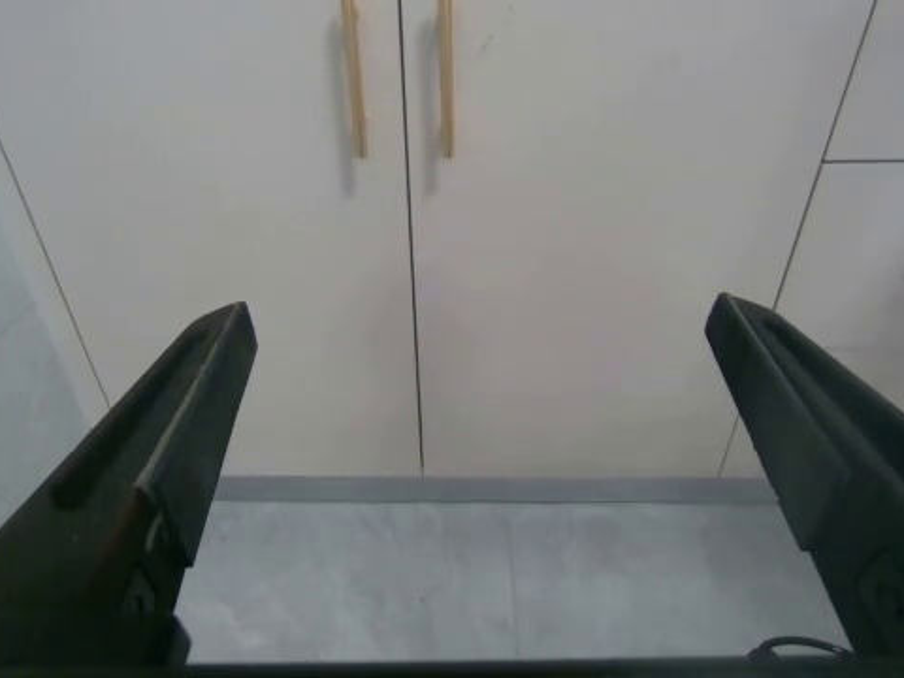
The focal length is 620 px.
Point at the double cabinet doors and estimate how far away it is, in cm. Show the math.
Pixel: (403, 247)
Opposite edges: (42, 238), (793, 238)
Apparent span = 793 − 42 = 751 px
True span ≈ 80.6 cm
Depth = focal length × true span / apparent span = 620 × 80.6 / 751 = 66.5 cm
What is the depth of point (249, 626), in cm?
84.1
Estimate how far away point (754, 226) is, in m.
0.644
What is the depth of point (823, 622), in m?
0.816
